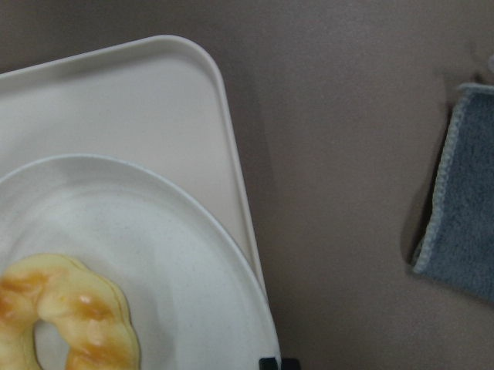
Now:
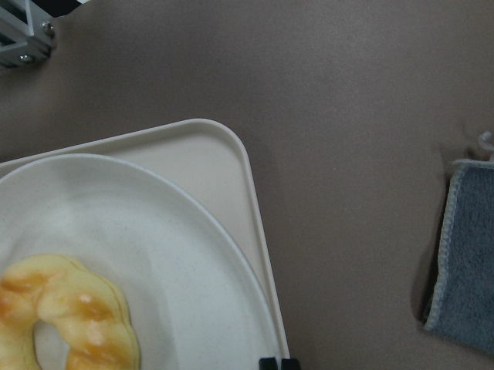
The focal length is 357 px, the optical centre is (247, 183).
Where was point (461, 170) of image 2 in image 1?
[467, 98]
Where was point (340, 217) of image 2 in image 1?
[327, 152]
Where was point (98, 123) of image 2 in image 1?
[54, 44]
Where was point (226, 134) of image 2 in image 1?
[198, 54]
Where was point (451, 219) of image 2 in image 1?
[450, 153]
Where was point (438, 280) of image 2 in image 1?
[432, 220]
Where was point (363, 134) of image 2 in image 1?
[357, 56]
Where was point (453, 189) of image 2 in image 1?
[455, 119]
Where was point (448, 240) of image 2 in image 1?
[445, 176]
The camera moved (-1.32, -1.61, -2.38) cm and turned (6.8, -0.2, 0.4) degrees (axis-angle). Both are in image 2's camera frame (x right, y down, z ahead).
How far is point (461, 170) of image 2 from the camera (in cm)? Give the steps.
Same point in image 1: (467, 98)
Lens distortion: small
Corrected for the turn = (467, 98) rotated by (-6.8, 0.2, -0.4) degrees = (464, 140)
Shift in y = 140 - 170 = -30 px
Pixels from centre = 140 - 183 = -43 px
Depth = (focal length * move down - pixels from centre * move ahead) / shift = (357 * (-1.61) - (-43) * (-2.38)) / (-30) = (-574.77 - 102.34) / (-30) = -677.11 / (-30) = 22.6 cm
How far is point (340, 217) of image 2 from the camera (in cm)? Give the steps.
Same point in image 1: (327, 152)
Lens distortion: small
Corrected for the turn = (327, 152) rotated by (-6.8, 0.2, -0.4) degrees = (328, 194)
Shift in y = 194 - 217 = -23 px
Pixels from centre = 194 - 183 = 11 px
Depth = (focal length * move down - pixels from centre * move ahead) / shift = (357 * (-1.61) - 11 * (-2.38)) / (-23) = (-574.77 - (-26.18)) / (-23) = -548.59 / (-23) = 23.9 cm
